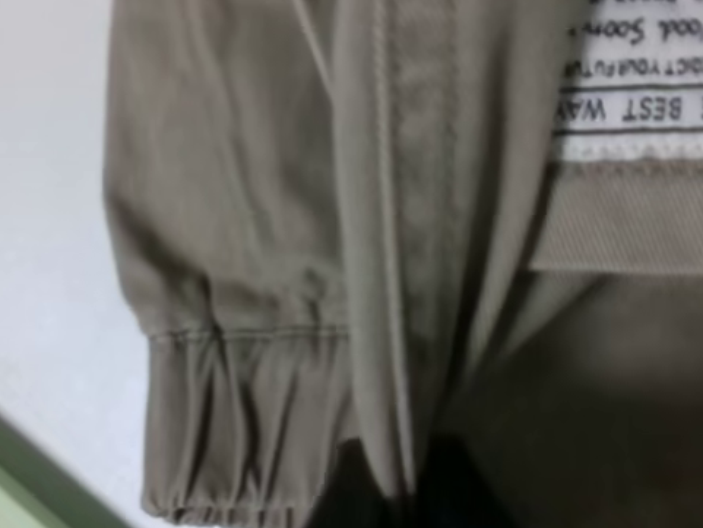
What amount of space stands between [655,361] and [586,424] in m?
0.018

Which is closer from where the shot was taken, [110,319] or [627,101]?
[627,101]

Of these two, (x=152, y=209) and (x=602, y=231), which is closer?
(x=602, y=231)

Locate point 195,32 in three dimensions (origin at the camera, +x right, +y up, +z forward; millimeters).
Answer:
(-35, 52, 201)

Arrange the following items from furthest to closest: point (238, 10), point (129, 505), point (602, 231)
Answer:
point (129, 505) → point (238, 10) → point (602, 231)

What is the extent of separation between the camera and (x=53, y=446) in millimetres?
240

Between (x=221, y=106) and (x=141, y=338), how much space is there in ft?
0.229

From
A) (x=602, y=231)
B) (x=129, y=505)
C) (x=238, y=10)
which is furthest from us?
(x=129, y=505)

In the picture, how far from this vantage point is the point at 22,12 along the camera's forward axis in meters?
0.249

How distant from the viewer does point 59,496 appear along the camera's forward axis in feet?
0.779

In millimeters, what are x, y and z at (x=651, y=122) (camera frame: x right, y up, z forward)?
(57, 27, 169)

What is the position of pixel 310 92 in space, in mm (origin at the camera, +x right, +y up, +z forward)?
(-9, 37, 195)

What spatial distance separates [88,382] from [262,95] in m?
0.095

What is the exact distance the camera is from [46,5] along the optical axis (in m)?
0.247

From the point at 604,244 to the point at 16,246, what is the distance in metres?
0.161

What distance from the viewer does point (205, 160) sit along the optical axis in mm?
204

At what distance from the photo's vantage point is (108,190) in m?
0.217

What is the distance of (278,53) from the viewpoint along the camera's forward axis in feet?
0.644

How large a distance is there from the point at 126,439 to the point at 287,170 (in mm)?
89

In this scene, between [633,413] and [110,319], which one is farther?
[110,319]

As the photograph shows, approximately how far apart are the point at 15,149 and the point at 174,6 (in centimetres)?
7.4

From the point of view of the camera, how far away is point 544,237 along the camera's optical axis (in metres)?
0.170

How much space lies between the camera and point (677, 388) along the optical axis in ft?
0.578
